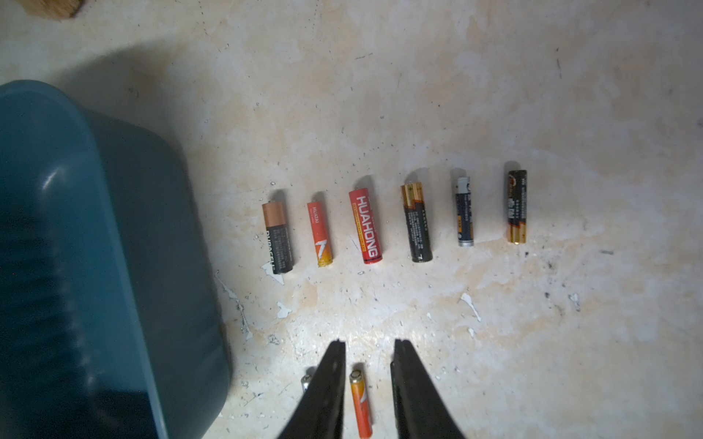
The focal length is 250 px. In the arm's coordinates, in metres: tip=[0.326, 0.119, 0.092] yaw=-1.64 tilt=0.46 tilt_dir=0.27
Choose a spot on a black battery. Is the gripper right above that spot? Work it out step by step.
Black battery: pixel (413, 200)
Spot straight below the gripper: (384, 288)
Offset right in the image: about 0.019 m
Offset up in the image: about 0.058 m
Image right, in the arm's axes = (cos(yaw), sin(yaw)) = (cos(-1.64), sin(-1.64)) = (-0.069, -0.998)
Image up, in the arm's axes = (-sin(yaw), cos(yaw)) = (0.998, -0.069)
Move = offset right * image right + offset up * image up = 0.019 * (-0.069, -0.998) + 0.058 * (0.998, -0.069) = (0.057, -0.023) m
Target = tip + move = (0.326, 0.119) + (0.057, -0.023) = (0.383, 0.096) m
Distance to move = sqrt(0.057^2 + (-0.023)^2) = 0.061 m
Lined up (within 0.02 m)? 0.061 >= 0.02, so no
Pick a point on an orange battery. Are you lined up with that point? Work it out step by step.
Orange battery: pixel (323, 249)
Spot straight below the gripper: (384, 288)
Offset right in the image: about -0.042 m
Offset up in the image: about 0.027 m
Image right, in the arm's axes = (cos(yaw), sin(yaw)) = (cos(-1.64), sin(-1.64)) = (-0.069, -0.998)
Image up, in the arm's axes = (-sin(yaw), cos(yaw)) = (0.998, -0.069)
Move = offset right * image right + offset up * image up = -0.042 * (-0.069, -0.998) + 0.027 * (0.998, -0.069) = (0.030, 0.040) m
Target = tip + move = (0.326, 0.119) + (0.030, 0.040) = (0.356, 0.159) m
Distance to move = sqrt(0.030^2 + 0.040^2) = 0.050 m
Lined up (within 0.02 m)? 0.050 >= 0.02, so no
